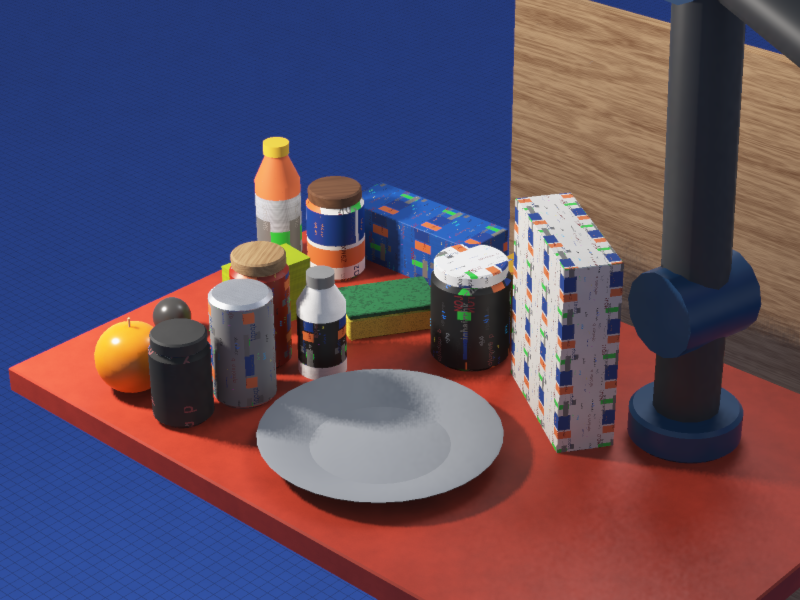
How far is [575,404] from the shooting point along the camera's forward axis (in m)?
1.814

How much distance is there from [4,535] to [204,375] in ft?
4.108

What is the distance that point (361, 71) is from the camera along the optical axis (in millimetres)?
4772

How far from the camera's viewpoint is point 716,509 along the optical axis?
1751 mm

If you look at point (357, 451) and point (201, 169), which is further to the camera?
point (201, 169)

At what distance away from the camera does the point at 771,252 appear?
7.612 feet

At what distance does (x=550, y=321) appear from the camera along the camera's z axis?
1805 millimetres

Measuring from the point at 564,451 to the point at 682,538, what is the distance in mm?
175

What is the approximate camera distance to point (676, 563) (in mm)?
1677

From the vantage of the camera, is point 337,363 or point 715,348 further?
point 337,363

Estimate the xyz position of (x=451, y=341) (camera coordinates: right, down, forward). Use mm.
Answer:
(55, 44, 1959)

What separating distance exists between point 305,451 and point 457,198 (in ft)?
7.571

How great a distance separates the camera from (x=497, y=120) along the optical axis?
448.5cm

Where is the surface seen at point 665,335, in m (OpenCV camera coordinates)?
(0.254, 0.034, 1.770)

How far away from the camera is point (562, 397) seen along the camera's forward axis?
1.806 meters

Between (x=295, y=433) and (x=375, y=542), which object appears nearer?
(x=375, y=542)

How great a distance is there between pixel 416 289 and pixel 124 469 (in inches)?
48.31
